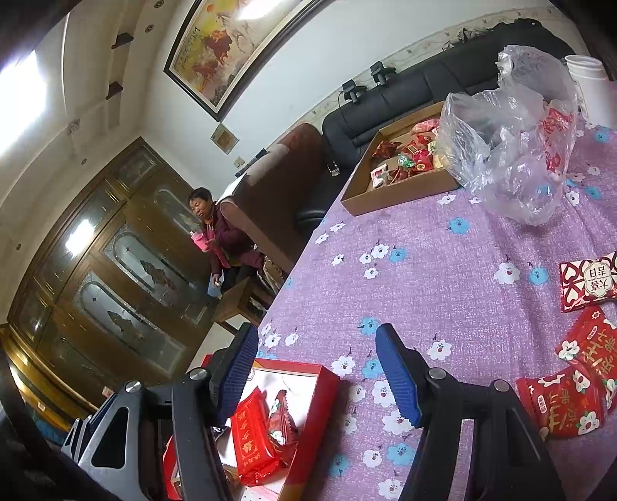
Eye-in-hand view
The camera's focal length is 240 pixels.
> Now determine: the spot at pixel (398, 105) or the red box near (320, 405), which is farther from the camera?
The spot at pixel (398, 105)
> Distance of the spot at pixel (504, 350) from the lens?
Approximately 0.12 m
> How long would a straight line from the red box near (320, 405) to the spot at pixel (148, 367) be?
Approximately 3.07 m
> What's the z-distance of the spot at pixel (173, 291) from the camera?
Approximately 2.61 m
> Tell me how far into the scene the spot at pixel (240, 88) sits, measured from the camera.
Approximately 1.55 m
